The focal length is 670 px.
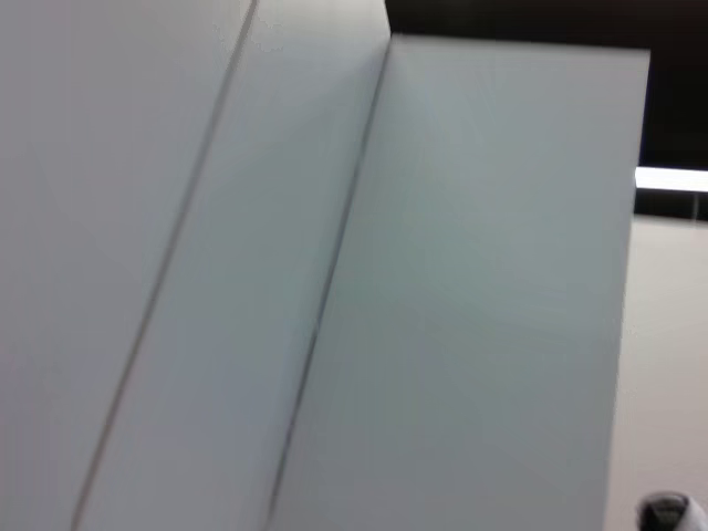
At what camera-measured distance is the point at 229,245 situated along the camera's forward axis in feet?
2.215

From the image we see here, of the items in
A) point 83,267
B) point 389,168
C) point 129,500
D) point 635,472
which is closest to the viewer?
point 83,267

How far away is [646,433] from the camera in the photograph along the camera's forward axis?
2.365 metres

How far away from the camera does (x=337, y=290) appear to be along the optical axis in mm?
951

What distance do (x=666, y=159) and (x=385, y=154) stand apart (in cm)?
326.2

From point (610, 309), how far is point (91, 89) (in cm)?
67.0

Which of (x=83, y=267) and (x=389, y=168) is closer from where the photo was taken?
(x=83, y=267)

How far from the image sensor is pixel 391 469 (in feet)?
2.810

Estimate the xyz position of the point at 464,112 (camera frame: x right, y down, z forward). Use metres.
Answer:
(0.175, -0.233, 1.008)

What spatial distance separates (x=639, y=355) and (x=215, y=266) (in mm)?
2172

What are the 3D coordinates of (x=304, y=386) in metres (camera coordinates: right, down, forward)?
(-0.057, 0.161, 0.917)

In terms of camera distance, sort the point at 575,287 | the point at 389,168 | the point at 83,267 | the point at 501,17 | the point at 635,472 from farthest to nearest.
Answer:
the point at 501,17, the point at 635,472, the point at 389,168, the point at 575,287, the point at 83,267

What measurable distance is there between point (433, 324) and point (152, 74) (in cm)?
52.2

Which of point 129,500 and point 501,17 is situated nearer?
point 129,500

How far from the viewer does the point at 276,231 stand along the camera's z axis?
0.781 meters

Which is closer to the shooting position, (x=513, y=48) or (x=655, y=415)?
(x=513, y=48)

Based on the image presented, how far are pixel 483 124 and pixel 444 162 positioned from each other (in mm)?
82

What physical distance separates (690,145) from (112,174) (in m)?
3.862

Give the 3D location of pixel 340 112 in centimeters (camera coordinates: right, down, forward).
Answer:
(-0.9, -21.8, 93.9)

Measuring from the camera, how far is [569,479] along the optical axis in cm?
80.4

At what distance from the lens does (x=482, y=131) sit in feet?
3.244

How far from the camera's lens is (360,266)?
3.139 ft

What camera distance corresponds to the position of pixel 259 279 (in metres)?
0.757
